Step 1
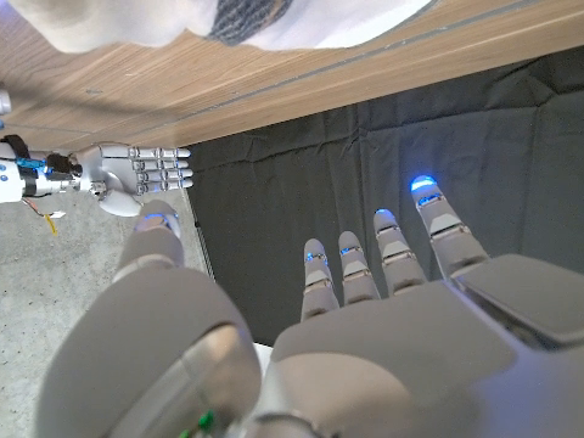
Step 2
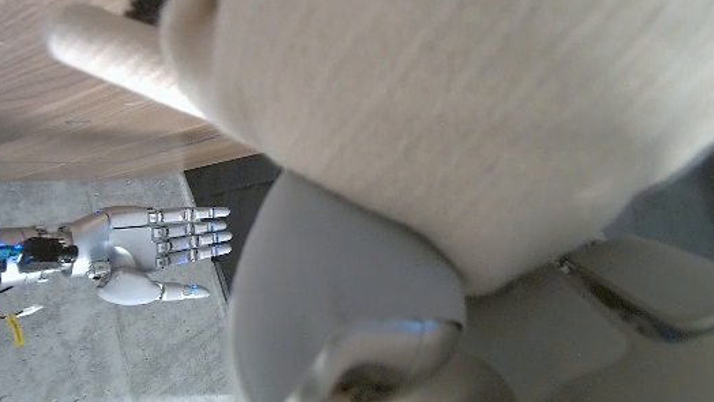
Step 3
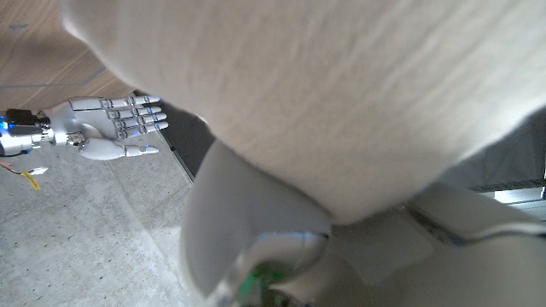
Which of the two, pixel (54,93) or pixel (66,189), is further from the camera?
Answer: Pixel (66,189)
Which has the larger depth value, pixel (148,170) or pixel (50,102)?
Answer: Pixel (148,170)
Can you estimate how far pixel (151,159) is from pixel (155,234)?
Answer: 38.1 centimeters
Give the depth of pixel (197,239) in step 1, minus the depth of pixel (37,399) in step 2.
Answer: 57.2 centimeters
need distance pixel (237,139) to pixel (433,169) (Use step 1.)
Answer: 66.6 centimeters
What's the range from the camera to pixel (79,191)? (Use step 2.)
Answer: 89.0 centimeters
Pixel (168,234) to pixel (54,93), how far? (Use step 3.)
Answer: 72.2 centimeters
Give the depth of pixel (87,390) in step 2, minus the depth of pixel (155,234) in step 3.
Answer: -16.9 centimeters
